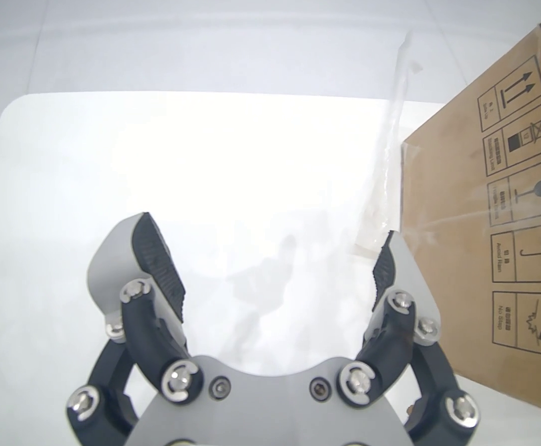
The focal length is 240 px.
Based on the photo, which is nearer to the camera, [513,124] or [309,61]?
[513,124]

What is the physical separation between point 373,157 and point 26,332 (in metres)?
0.388

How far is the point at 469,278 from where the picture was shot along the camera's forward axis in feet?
0.629

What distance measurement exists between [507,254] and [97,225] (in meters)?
0.343

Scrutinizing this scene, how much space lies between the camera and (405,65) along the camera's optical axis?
0.528 metres

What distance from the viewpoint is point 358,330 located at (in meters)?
0.238

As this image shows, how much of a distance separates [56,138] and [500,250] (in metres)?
0.411

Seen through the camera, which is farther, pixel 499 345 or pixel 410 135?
pixel 410 135

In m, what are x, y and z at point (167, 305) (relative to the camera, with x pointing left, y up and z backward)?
(0.038, -0.030, -0.087)

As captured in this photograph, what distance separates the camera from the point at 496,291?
0.551ft

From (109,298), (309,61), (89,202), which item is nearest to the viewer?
(109,298)

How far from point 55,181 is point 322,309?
29.3cm

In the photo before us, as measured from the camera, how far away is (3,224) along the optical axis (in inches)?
8.14

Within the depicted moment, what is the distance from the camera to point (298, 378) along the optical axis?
61mm

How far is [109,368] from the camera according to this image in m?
0.073

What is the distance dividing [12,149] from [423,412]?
36.7 cm

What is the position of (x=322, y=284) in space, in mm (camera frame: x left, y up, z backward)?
(-53, -62, -243)

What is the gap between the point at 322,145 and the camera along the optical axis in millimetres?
276

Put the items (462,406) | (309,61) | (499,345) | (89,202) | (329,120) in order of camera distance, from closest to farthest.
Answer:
(462,406), (499,345), (89,202), (329,120), (309,61)

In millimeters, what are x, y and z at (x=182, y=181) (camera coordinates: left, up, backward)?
(91, 44, -247)

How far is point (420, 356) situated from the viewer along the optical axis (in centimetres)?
7.9

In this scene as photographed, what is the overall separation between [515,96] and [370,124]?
0.455 ft

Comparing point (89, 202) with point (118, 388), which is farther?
point (89, 202)
